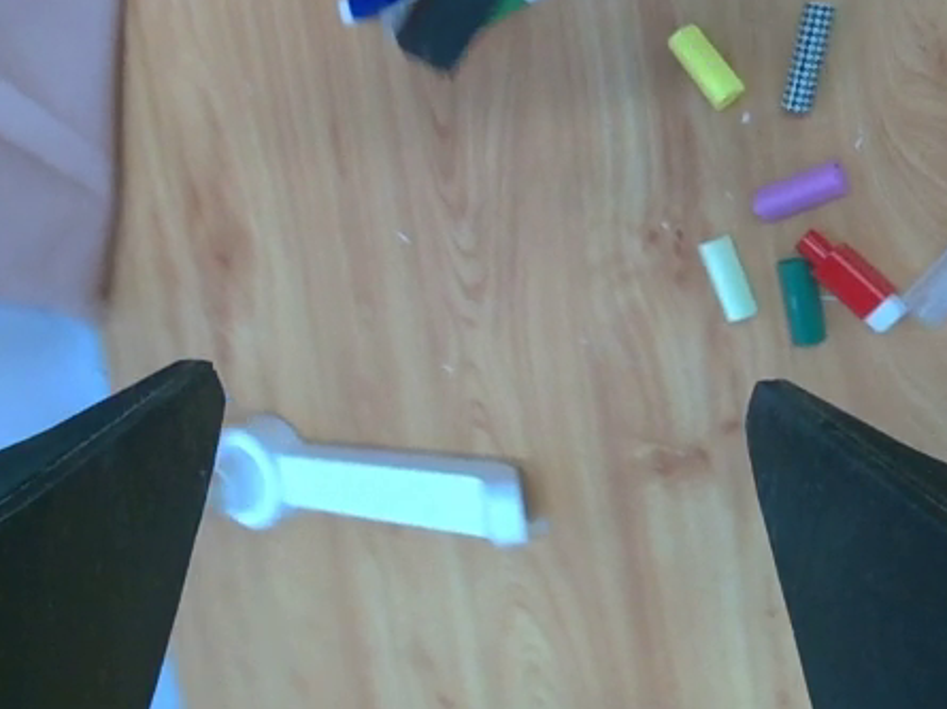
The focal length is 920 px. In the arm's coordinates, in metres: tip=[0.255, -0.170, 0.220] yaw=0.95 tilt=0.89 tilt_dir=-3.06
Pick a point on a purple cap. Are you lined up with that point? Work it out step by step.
Purple cap: at (816, 186)
Spot straight below the gripper: (874, 223)
Error right in the image ≈ -0.017 m
Error up in the image ≈ 0.011 m
Image right, in the arm's axes = (cos(yaw), sin(yaw)) = (cos(0.95), sin(0.95)) = (0.582, 0.813)
Image up, in the arm's axes = (-sin(yaw), cos(yaw)) = (-0.813, 0.582)
Move = error right × image right + error up × image up = -0.017 × (0.582, 0.813) + 0.011 × (-0.813, 0.582) = (-0.019, -0.007) m
Target = tip + move = (0.255, -0.170) + (-0.019, -0.007) = (0.236, -0.177) m
Distance to move = √((-0.019)² + (-0.007)²) = 0.02025 m
Lined up (within 0.02 m)? 0.02025 ≥ 0.02, so no
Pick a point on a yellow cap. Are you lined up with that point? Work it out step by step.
Yellow cap: at (703, 64)
Spot straight below the gripper: (874, 223)
Error right in the image ≈ -0.059 m
Error up in the image ≈ 0.050 m
Image right, in the arm's axes = (cos(yaw), sin(yaw)) = (cos(0.95), sin(0.95)) = (0.582, 0.813)
Image up, in the arm's axes = (-sin(yaw), cos(yaw)) = (-0.813, 0.582)
Move = error right × image right + error up × image up = -0.059 × (0.582, 0.813) + 0.050 × (-0.813, 0.582) = (-0.075, -0.019) m
Target = tip + move = (0.255, -0.170) + (-0.075, -0.019) = (0.180, -0.189) m
Distance to move = √((-0.075)² + (-0.019)²) = 0.077 m
Lined up (within 0.02 m)? 0.077 ≥ 0.02, so no
